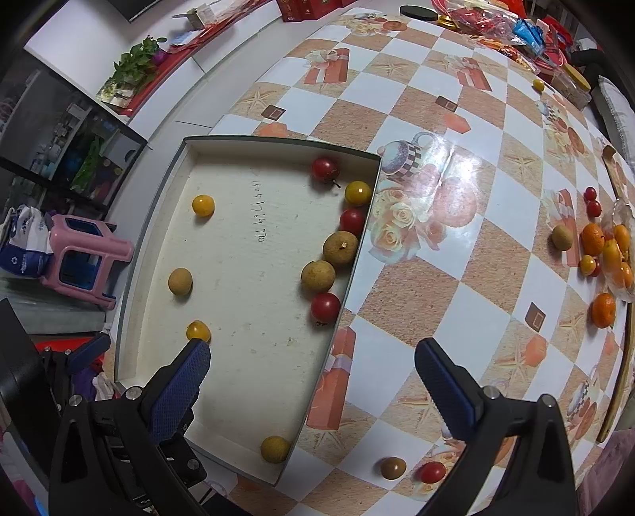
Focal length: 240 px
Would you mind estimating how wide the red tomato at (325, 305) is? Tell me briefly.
Close to 0.8 inches.
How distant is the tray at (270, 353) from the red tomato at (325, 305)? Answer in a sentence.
It comes to 2.6 inches.
